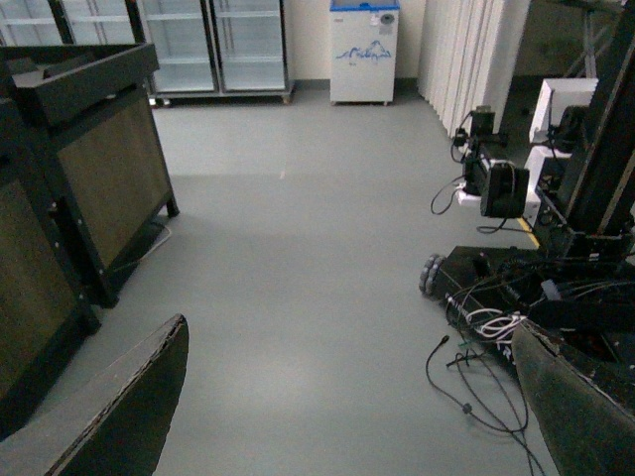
Tell me the distance from the viewpoint to the spot at <594, 446>. Report lengths in cm.
=> 7.5 centimetres from the camera.
What is the depth value of the spot at <615, 425>? Report lengths in cm.
=> That's 7.0 centimetres.
How far away does the spot at <104, 418> sit from the point where this was shot? Report lengths in cm.
=> It's about 6.6 centimetres away.
